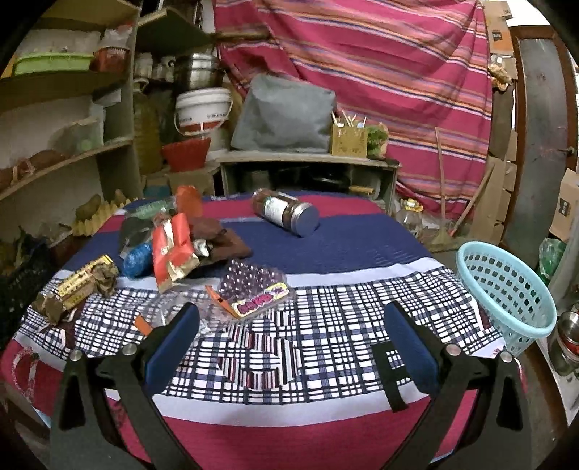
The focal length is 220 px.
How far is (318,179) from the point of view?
0.913 meters

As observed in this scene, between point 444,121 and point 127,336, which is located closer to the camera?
point 127,336

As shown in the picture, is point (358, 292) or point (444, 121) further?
point (444, 121)

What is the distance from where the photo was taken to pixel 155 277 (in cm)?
25.8

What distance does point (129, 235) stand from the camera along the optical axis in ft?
1.002

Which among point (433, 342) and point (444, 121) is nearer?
point (433, 342)

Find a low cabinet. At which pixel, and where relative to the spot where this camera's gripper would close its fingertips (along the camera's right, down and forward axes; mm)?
(308, 169), offset (80, -347, 857)

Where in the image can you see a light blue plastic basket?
(507, 293)

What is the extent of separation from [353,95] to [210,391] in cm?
131.3

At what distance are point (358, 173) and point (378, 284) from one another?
0.806 m

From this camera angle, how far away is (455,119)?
3.355 ft

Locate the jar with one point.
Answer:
(285, 213)

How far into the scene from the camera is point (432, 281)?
25.4cm

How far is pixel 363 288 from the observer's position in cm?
26.5

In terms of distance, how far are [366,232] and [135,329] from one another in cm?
38.6

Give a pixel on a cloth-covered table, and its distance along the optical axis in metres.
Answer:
(325, 238), 0.377 metres

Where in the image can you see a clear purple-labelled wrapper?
(253, 289)

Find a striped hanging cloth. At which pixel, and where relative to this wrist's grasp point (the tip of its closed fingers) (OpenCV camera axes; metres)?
[380, 65], offset (0.507, -1.010, 0.773)

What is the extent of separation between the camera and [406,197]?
128.3 cm

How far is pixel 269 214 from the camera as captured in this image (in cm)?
41.3

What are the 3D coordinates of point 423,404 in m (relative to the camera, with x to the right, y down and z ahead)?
(0.113, 0.142, 0.124)

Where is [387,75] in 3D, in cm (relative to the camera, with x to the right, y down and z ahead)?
(55.2, -92.0, 93.0)

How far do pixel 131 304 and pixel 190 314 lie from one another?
21.5cm
